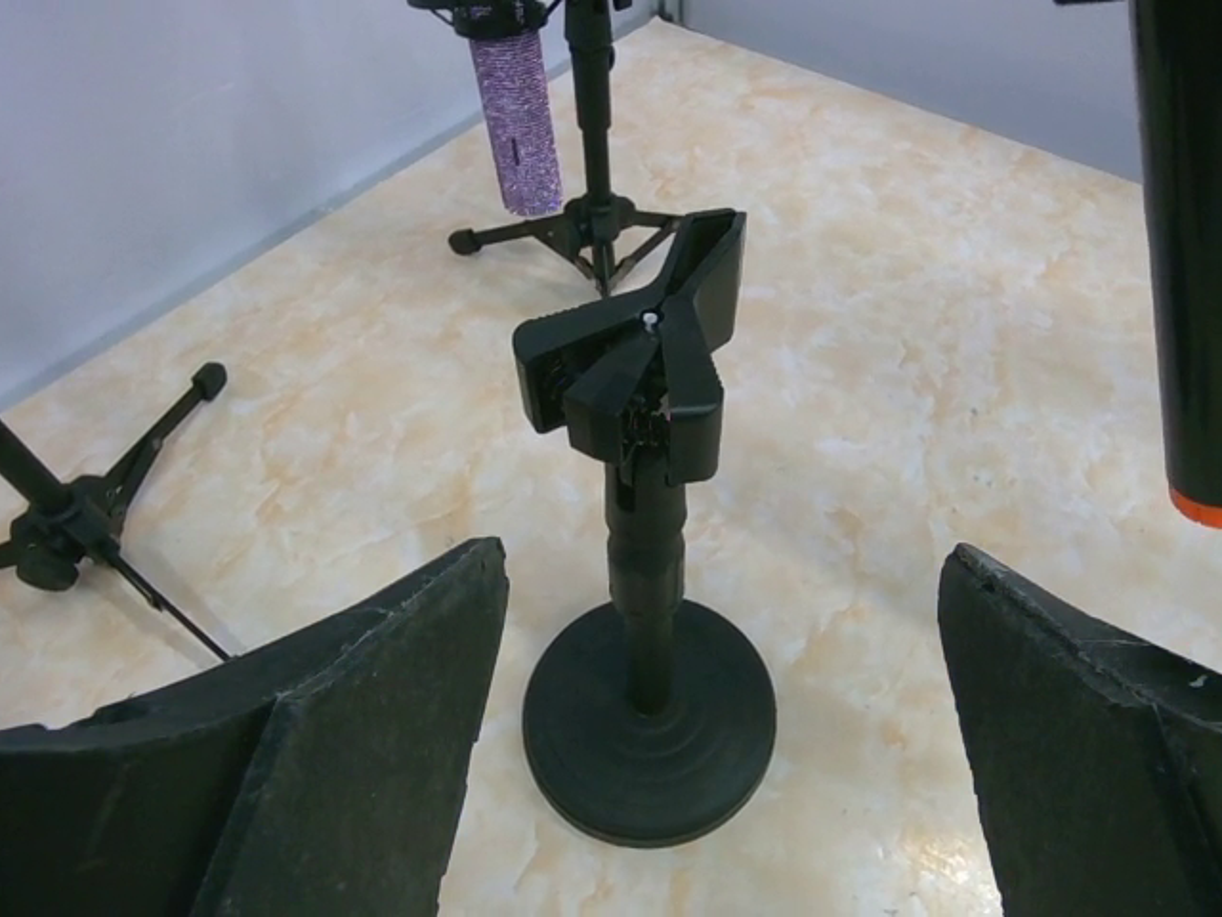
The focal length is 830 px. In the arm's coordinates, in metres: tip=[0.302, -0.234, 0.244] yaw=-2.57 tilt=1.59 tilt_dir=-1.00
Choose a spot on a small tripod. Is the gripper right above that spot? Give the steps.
Small tripod: at (648, 717)
Going straight down, the gripper lands at: (710, 892)
Offset right in the image ≈ -0.026 m
Offset up in the image ≈ 0.063 m
Image right, in the arm's axes = (cos(yaw), sin(yaw)) = (cos(-2.57), sin(-2.57)) = (-0.841, -0.541)
Image up, in the arm's axes = (-sin(yaw), cos(yaw)) = (0.541, -0.841)
Move = offset right × image right + offset up × image up = -0.026 × (-0.841, -0.541) + 0.063 × (0.541, -0.841) = (0.056, -0.039) m
New position = tip + move = (0.302, -0.234) + (0.056, -0.039) = (0.358, -0.273) m
Length of the move = √(0.056² + (-0.039)²) = 0.068 m
Lined up (within 0.02 m)? 0.068 ≥ 0.02, so no
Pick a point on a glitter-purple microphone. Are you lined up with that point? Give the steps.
Glitter-purple microphone: at (524, 113)
Going straight down, the gripper lands at: (710, 892)
Offset right in the image ≈ -0.108 m
Offset up in the image ≈ 0.377 m
Image right, in the arm's axes = (cos(yaw), sin(yaw)) = (cos(-2.57), sin(-2.57)) = (-0.841, -0.541)
Image up, in the arm's axes = (-sin(yaw), cos(yaw)) = (0.541, -0.841)
Move = offset right × image right + offset up × image up = -0.108 × (-0.841, -0.541) + 0.377 × (0.541, -0.841) = (0.295, -0.259) m
New position = tip + move = (0.302, -0.234) + (0.295, -0.259) = (0.597, -0.493) m
Length of the move = √(0.295² + (-0.259)²) = 0.393 m
Lined up (within 0.02 m)? 0.393 ≥ 0.02, so no
